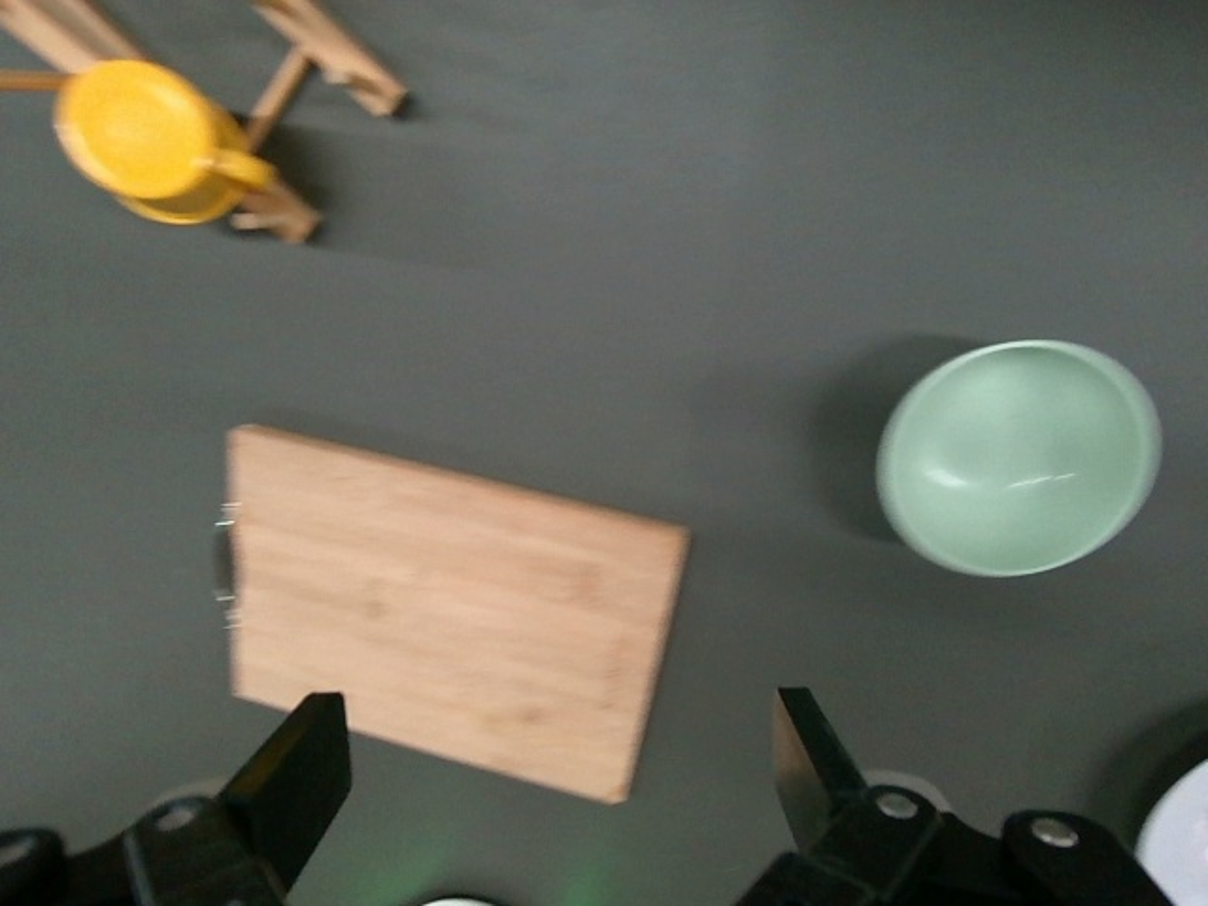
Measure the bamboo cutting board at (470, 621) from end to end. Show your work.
True size ≈ 33.0 cm
Opposite edges: (236, 565), (657, 667)
Size in the image = √((657 - 236)² + (667 - 565)²) = 433 px
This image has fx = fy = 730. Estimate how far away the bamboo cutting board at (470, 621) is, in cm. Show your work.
Distance from the camera = focal length · true size / size in the image = 730 · 33.0 / 433 = 55.6 cm
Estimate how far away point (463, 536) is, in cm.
51.5
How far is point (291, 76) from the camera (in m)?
0.441
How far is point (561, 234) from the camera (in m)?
0.450
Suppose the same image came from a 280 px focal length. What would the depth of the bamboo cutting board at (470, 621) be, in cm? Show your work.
Distance from the camera = focal length · true size / size in the image = 280 · 33.0 / 433 = 21.3 cm
